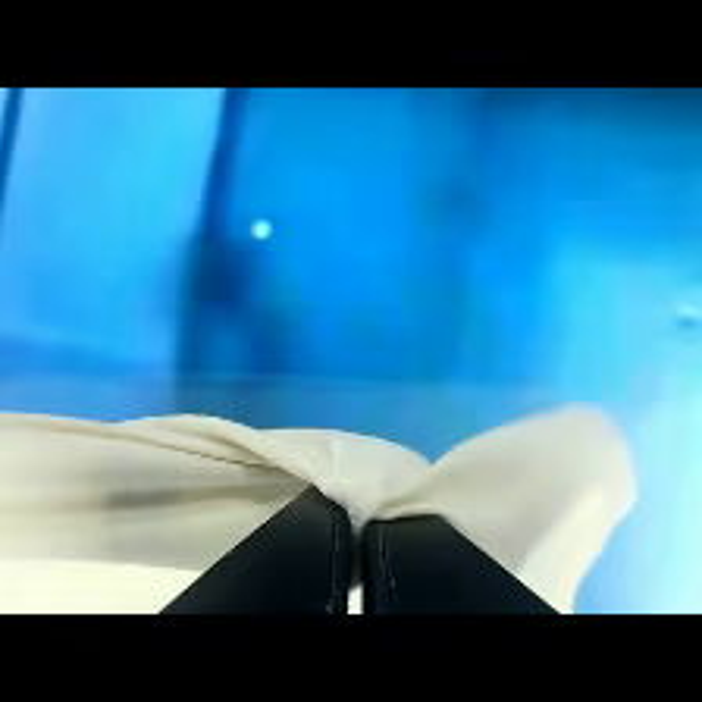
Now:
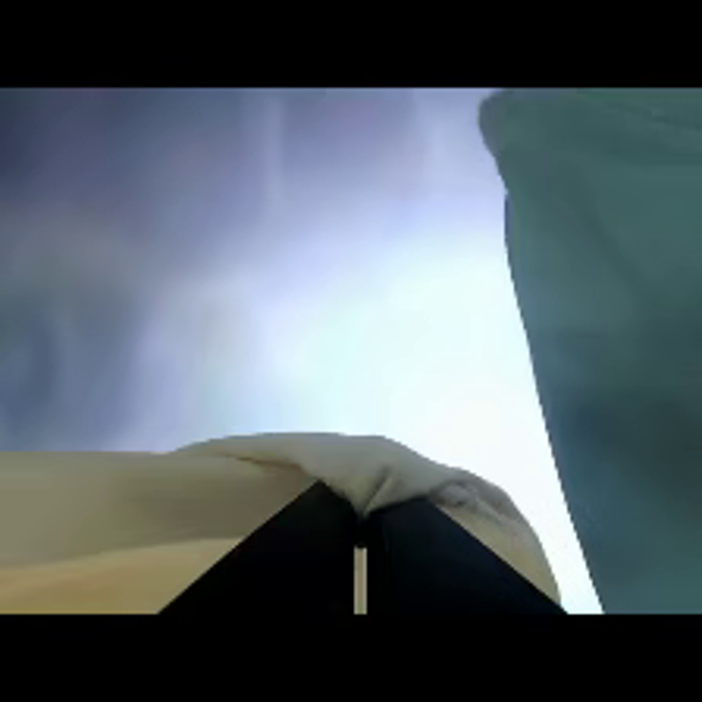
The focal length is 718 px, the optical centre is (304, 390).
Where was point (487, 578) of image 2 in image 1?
on the gripper
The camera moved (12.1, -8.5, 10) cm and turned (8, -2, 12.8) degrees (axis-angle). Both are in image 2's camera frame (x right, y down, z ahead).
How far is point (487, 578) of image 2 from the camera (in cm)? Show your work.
In image 1: it moves with the camera, so can't triangulate
Estimated depth ≈ 11.1 cm
